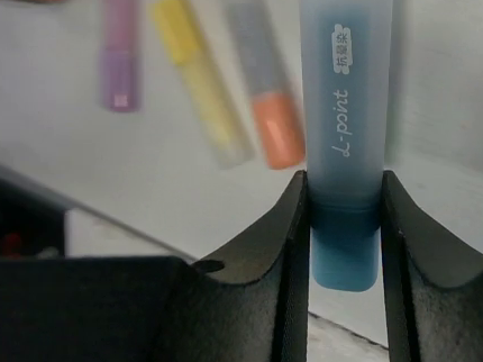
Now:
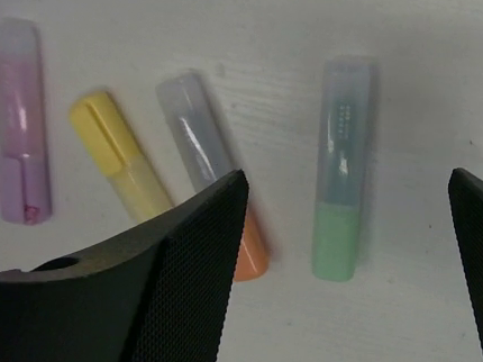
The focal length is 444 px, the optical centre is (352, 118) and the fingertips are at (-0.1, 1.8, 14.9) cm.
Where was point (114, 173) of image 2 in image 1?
[179, 62]
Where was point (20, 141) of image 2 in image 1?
[116, 38]
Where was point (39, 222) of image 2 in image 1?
[128, 110]
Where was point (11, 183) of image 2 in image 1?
[108, 75]
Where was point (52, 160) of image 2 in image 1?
[138, 55]
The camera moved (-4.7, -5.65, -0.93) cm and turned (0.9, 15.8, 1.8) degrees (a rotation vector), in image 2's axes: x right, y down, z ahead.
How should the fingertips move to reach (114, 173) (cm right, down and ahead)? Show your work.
Match in image 1: (179, 62)
Lens distortion: small
Without the rotation = (179, 62) rotated by (-0.9, -15.8, -1.8) degrees = (15, 69)
Parallax in y = 69 - 173 = -104 px
Pixels from centre = 69 - 118 = -49 px
Depth = (focal length * move down - pixels from centre * move ahead) / parallax = (444 * (-5.65) - (-49) * (-0.93)) / (-104) = (-2508.6 - 45.57) / (-104) = -2554.17 / (-104) = 24.6 cm
Right of the camera: about -13.4 cm
Down from the camera: about 3.1 cm
From the fingertips = (right, down, depth) - fingertips = (-13.4, 3.1, 24.6) - (-0.1, 1.8, 14.9) = (-13.3, 1.3, 9.7) cm
If I closed now, would that point be between the fingertips? no
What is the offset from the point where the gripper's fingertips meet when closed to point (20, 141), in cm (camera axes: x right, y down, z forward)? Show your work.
Match in image 1: (116, 38)
Lens distortion: small
Without the rotation = (116, 38) rotated by (-0.9, -15.8, -1.8) degrees = (-76, 39)
Parallax in y = 39 - 141 = -102 px
Pixels from centre = 39 - 118 = -79 px
Depth = (focal length * move down - pixels from centre * move ahead) / parallax = (444 * (-5.65) - (-79) * (-0.93)) / (-102) = (-2508.6 - 73.47) / (-102) = -2582.07 / (-102) = 25.3 cm
Right of the camera: about -19.3 cm
Down from the camera: about 1.3 cm
From the fingertips = (right, down, depth) - fingertips = (-19.3, 1.3, 25.3) - (-0.1, 1.8, 14.9) = (-19.2, -0.5, 10.4) cm
If I closed now, would that point be between the fingertips? no
